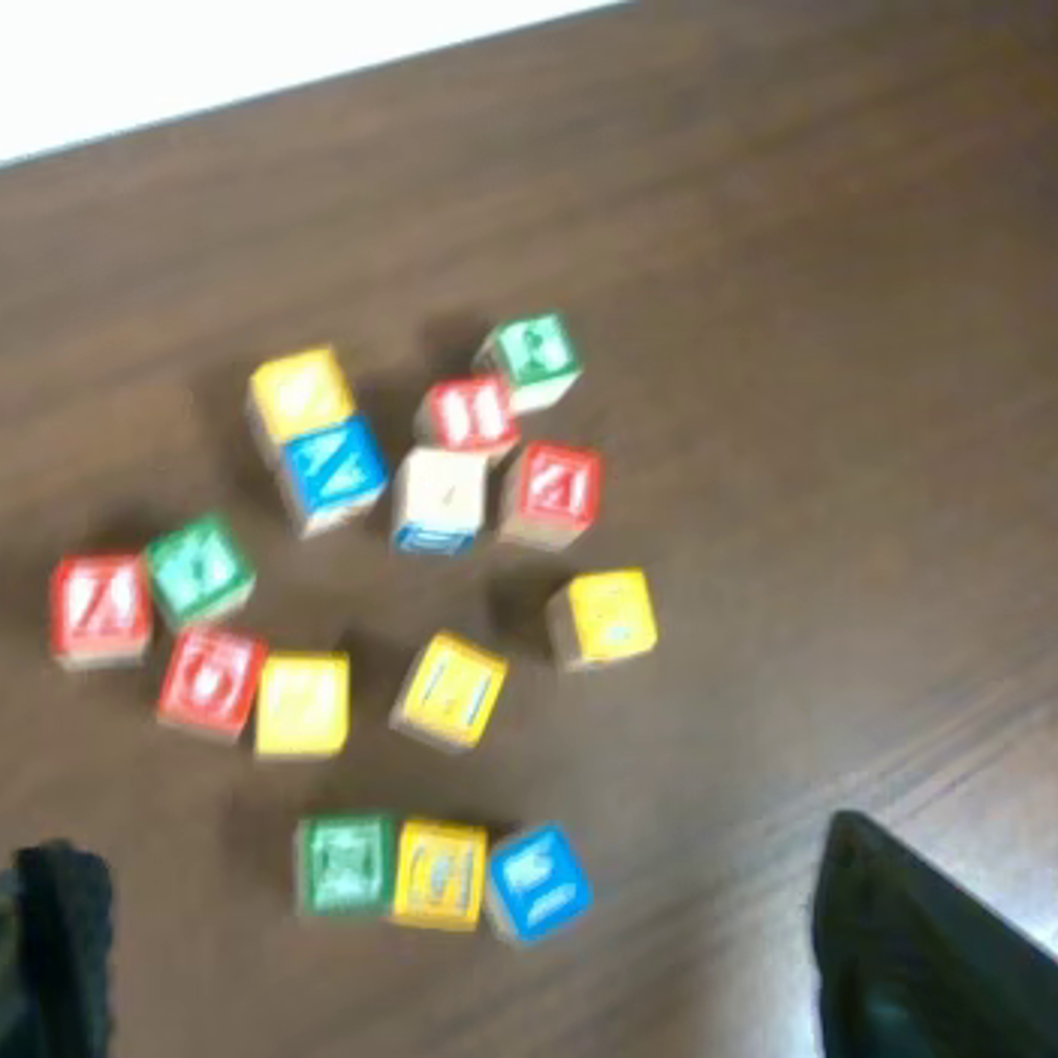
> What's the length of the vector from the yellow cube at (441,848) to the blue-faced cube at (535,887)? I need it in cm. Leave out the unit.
3.6
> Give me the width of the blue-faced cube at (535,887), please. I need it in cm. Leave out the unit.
3.8
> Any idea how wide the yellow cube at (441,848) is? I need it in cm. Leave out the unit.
3.0
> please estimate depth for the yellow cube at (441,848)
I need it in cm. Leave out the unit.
34.4
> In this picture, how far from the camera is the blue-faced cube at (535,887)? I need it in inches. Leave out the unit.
13.6
